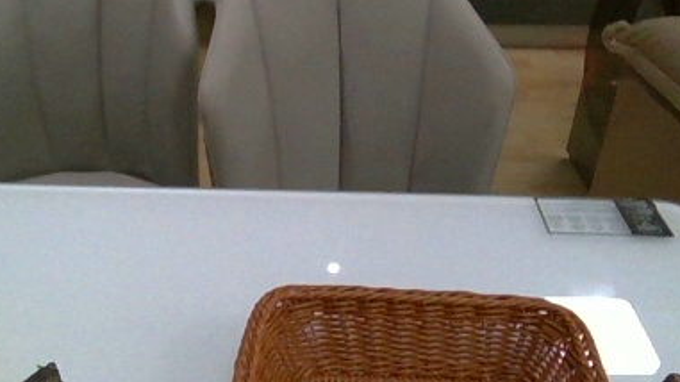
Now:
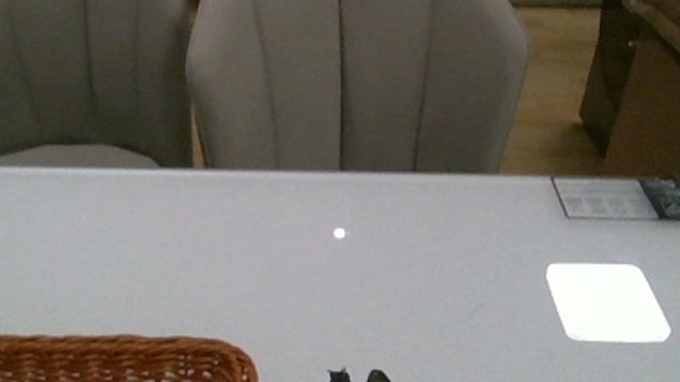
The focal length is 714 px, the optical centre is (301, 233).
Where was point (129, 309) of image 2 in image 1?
[152, 312]
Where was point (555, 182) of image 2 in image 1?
[539, 202]
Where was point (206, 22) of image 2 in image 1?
[217, 56]
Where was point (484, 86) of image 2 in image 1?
[474, 117]
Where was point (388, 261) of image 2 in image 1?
[387, 272]
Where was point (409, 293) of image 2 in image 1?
hidden
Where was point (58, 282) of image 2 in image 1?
[84, 289]
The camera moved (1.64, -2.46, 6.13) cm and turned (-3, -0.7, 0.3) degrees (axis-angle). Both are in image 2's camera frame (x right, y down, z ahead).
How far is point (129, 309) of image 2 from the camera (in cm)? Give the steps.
Same point in image 1: (152, 312)
Lens distortion: small
Corrected for the turn = (152, 312) rotated by (3, 0.7, -0.3) degrees = (162, 275)
Parallax in y = 275 - 309 = -34 px
Pixels from centre = 275 - 233 = 42 px
Depth = (focal length × move down - pixels from centre × move ahead) / parallax = (714 × (-2.46) - 42 × 6.13) / (-34) = (-1756.44 - 257.46) / (-34) = -2013.9 / (-34) = 59.2 cm
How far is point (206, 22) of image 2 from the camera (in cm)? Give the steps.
Same point in image 1: (217, 56)
Lens distortion: small
Corrected for the turn = (217, 56) rotated by (3, 0.7, -0.3) degrees = (224, 16)
Parallax in x = 224 - 206 = 18 px
Pixels from centre = 224 - 301 = -77 px
Depth = (focal length × move right - pixels from centre × move ahead) / parallax = (714 × 1.64 - (-77) × 6.13) / 18 = (1170.96 - (-472.01)) / 18 = 1642.97 / 18 = 91.3 cm
